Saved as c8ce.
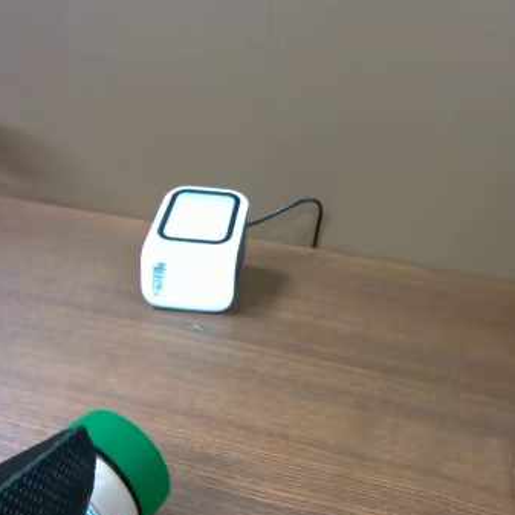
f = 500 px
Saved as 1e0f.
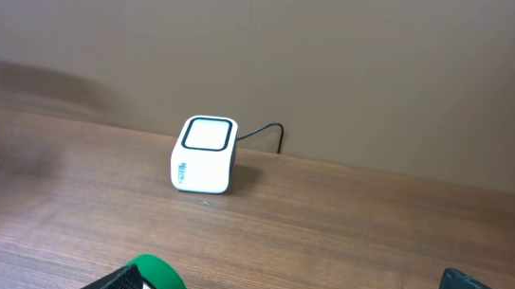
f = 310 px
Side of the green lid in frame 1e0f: left.
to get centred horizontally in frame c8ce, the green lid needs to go right.
